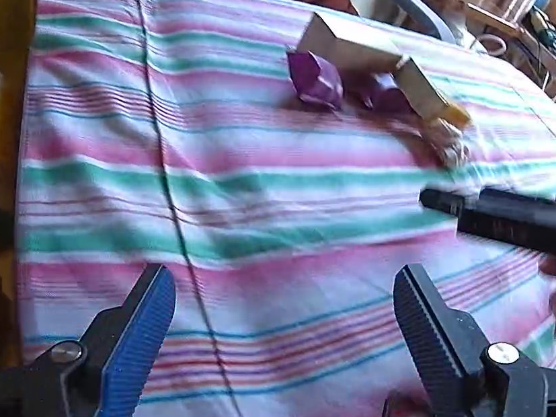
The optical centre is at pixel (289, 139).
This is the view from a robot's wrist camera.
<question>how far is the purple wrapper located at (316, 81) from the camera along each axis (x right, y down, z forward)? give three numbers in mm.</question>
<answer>28, -62, 332</answer>
